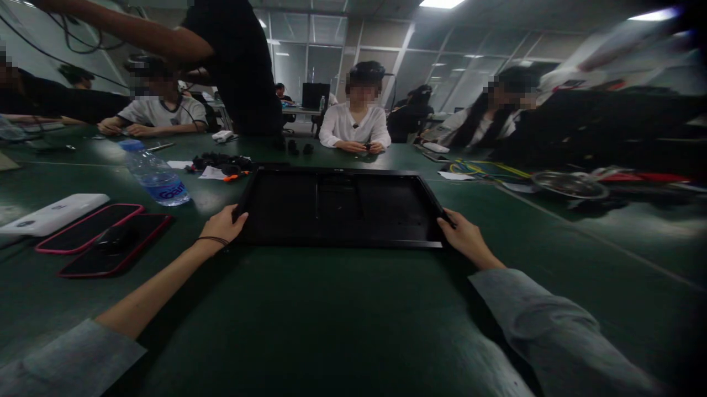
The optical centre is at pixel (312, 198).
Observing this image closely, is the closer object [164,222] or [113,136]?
[164,222]

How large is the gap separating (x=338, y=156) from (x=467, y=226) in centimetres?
70.8

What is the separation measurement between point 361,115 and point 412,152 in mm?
464

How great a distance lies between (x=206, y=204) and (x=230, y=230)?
21.6 cm

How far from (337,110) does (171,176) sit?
1.070 meters

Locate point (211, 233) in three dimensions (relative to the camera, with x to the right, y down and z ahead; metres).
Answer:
(-0.176, 0.082, 0.298)

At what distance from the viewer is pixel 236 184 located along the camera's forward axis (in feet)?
1.845

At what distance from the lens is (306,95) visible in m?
2.881

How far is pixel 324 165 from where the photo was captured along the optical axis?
797 mm

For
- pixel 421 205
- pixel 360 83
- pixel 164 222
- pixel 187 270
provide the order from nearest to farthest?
pixel 187 270
pixel 164 222
pixel 421 205
pixel 360 83

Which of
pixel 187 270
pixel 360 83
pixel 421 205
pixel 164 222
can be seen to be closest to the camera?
pixel 187 270

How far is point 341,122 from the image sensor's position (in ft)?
3.745

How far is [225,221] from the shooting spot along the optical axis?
320 millimetres

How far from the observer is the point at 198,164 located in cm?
64.7

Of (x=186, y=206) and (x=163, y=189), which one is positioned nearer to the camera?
(x=163, y=189)

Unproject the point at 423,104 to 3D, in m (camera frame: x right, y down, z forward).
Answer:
(1.452, -1.619, 2.230)

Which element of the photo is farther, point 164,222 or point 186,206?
point 186,206

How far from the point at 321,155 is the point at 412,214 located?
632 mm

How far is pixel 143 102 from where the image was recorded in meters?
1.240

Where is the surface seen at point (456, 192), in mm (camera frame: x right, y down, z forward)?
(542, -29, 640)

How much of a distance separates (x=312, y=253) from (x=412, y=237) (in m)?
0.214

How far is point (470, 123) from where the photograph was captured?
124.2cm

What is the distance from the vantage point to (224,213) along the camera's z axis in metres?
0.342
